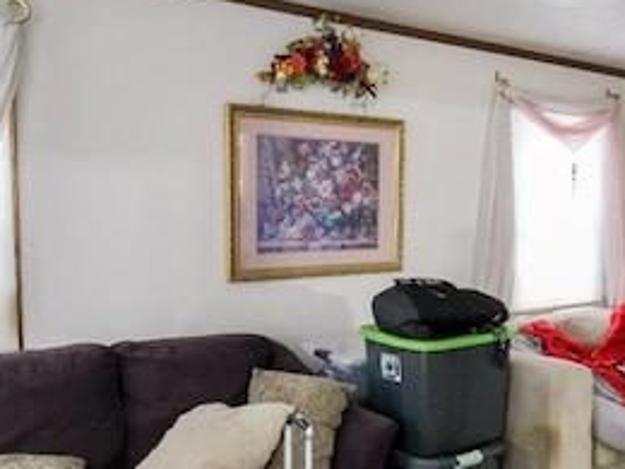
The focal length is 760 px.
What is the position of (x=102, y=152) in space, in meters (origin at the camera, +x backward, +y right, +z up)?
(-3.09, -0.80, 0.31)

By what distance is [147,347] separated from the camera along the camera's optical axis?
2977 mm

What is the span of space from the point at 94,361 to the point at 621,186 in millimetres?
3365

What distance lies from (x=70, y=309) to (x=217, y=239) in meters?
0.66

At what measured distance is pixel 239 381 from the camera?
3.01 meters

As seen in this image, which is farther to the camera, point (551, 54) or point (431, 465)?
point (551, 54)

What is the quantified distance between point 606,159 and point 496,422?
232 cm

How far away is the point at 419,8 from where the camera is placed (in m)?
3.51

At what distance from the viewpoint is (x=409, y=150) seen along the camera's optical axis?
152 inches

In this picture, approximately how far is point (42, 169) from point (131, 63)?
1.79 feet

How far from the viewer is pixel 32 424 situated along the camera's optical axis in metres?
2.66

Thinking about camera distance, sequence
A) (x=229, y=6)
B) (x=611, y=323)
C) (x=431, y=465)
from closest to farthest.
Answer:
(x=431, y=465) → (x=229, y=6) → (x=611, y=323)

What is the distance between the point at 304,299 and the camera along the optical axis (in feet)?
11.7

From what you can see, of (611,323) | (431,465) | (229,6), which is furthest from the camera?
(611,323)

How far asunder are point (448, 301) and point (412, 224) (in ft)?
3.28

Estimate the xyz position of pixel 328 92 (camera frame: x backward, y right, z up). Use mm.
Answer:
(-3610, 88, 655)

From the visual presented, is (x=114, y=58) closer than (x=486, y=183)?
Yes

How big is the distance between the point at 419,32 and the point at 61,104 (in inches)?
69.8

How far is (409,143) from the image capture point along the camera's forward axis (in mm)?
3854

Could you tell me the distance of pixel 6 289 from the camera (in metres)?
2.94

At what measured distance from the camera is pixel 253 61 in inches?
134

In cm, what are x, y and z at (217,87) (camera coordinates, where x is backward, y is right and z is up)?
(-333, -39, 61)
